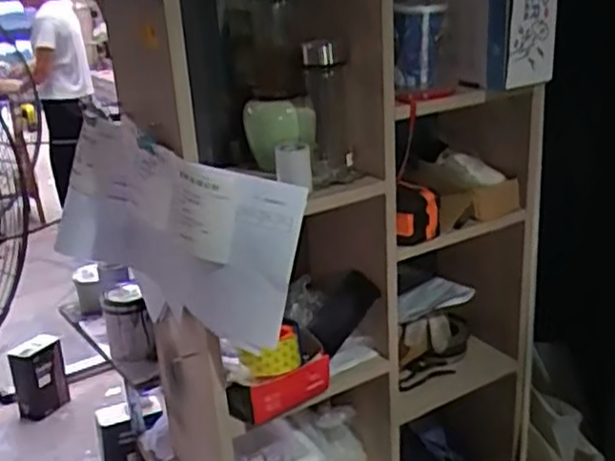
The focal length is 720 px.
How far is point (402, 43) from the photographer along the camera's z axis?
1068 millimetres

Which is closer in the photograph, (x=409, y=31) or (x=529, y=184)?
(x=409, y=31)

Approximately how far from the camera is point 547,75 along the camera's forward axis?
1.103m

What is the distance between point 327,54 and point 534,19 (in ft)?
1.051

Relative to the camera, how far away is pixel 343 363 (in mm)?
1168

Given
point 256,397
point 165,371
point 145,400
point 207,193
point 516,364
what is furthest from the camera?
point 145,400

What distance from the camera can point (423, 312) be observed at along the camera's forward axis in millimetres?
1232

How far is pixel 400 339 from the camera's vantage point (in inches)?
46.69

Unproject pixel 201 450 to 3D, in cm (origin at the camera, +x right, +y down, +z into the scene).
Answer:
(-16.7, 34.7, 114.5)

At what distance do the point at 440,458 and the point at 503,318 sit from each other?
1.176ft

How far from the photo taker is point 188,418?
1159 millimetres

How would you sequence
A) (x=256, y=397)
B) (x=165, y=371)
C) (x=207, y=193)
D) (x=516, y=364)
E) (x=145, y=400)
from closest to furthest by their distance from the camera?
(x=207, y=193) → (x=256, y=397) → (x=165, y=371) → (x=516, y=364) → (x=145, y=400)

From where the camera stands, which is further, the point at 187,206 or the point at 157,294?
the point at 157,294

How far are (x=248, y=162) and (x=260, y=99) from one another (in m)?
0.118

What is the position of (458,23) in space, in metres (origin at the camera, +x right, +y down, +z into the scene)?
(0.233, -0.321, 1.109)

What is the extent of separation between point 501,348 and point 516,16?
2.070 feet

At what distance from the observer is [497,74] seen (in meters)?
1.091

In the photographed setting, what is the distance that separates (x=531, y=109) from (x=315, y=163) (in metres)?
0.379

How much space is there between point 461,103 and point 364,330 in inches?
15.49

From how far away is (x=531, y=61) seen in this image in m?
1.087

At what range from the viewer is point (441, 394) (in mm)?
1305

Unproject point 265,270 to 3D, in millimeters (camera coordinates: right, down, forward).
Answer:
(-50, 48, 857)
